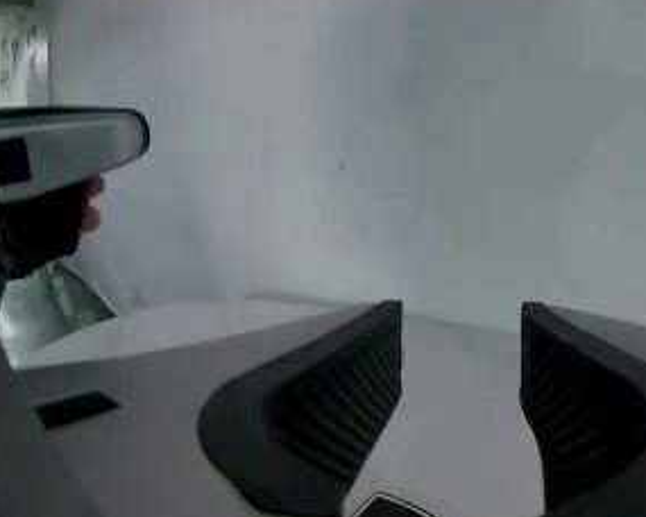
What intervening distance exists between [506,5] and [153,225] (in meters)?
1.08

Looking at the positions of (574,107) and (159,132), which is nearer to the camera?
(574,107)

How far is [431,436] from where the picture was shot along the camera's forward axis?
0.34 metres

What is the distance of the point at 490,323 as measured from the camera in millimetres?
431

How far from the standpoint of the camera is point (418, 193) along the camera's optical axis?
1.358 feet

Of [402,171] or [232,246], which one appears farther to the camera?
[232,246]

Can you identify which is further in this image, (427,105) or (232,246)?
(232,246)

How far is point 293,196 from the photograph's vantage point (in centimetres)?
57.5

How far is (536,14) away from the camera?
0.23 metres

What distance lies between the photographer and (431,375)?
416 mm

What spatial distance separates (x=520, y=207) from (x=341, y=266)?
303 millimetres

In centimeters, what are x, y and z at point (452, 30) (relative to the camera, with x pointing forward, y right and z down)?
(29.4, 12.3, -23.9)

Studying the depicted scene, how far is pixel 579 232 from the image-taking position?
0.30 m

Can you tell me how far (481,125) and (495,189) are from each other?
0.07 m

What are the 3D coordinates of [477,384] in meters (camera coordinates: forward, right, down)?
(0.380, 0.163, 0.153)

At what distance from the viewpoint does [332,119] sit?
45.8 centimetres

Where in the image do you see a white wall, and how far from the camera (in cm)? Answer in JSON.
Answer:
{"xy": [597, 23], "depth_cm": 19.4}

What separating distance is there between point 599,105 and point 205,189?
0.74 meters
